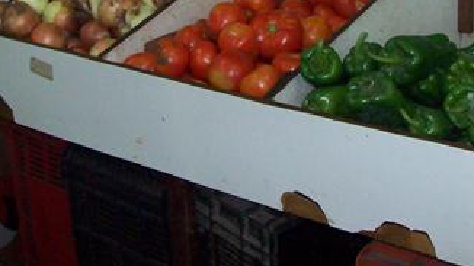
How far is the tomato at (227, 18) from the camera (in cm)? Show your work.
Edge pixels: (207, 23), (244, 8)
Actual size: about 9.1 cm
Apparent size = sqrt((244 - 207)^2 + (23 - 8)^2) = 40 px
Focal length: about 920 px
Distance from the camera = focal length * actual size / apparent size = 920 * 9.1 / 40 = 209.3 cm
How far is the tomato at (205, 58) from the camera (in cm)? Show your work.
Edge pixels: (212, 41), (195, 78)
Actual size: about 8.7 cm
Apparent size = sqrt((212 - 195)^2 + (78 - 41)^2) = 41 px
Distance from the camera = focal length * actual size / apparent size = 920 * 8.7 / 41 = 195.2 cm
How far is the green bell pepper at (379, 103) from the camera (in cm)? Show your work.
Edge pixels: (345, 98), (404, 98)
Actual size: about 10.6 cm
Apparent size = 404 - 345 = 59 px
Distance from the camera = focal length * actual size / apparent size = 920 * 10.6 / 59 = 165.3 cm
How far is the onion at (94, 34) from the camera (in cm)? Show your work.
Edge pixels: (82, 42), (107, 29)
Actual size: about 6.9 cm
Apparent size = sqrt((107 - 82)^2 + (42 - 29)^2) = 28 px
Distance from the camera = focal length * actual size / apparent size = 920 * 6.9 / 28 = 226.7 cm
